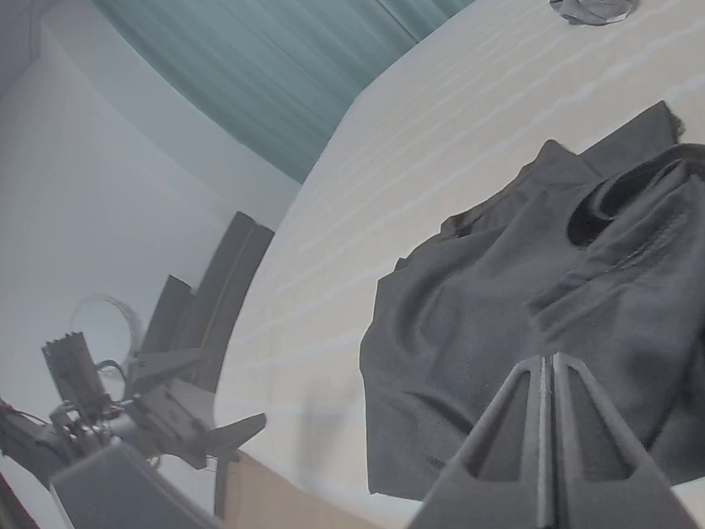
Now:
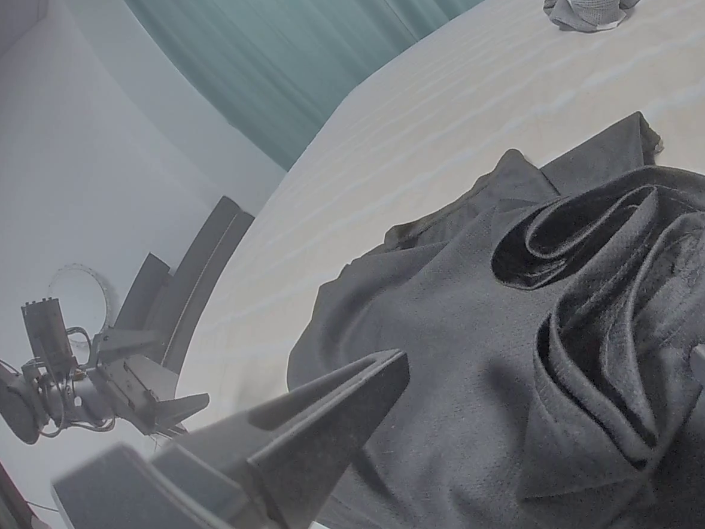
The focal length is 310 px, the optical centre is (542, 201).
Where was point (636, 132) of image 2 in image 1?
[664, 118]
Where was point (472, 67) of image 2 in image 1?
[487, 65]
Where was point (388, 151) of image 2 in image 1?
[417, 151]
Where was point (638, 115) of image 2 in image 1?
[662, 104]
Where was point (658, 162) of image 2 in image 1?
[684, 140]
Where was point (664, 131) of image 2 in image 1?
[684, 115]
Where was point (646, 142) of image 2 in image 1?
[671, 126]
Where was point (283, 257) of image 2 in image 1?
[322, 262]
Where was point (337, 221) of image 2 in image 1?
[377, 221]
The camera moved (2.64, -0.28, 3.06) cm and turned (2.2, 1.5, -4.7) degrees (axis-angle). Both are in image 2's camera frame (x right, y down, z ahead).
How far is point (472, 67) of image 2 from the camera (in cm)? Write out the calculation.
In image 1: (487, 65)
Lens distortion: too large to triangulate
Depth ≈ 48.0 cm
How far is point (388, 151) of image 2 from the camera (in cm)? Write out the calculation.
In image 1: (417, 151)
Lens distortion: too large to triangulate
Depth ≈ 41.7 cm
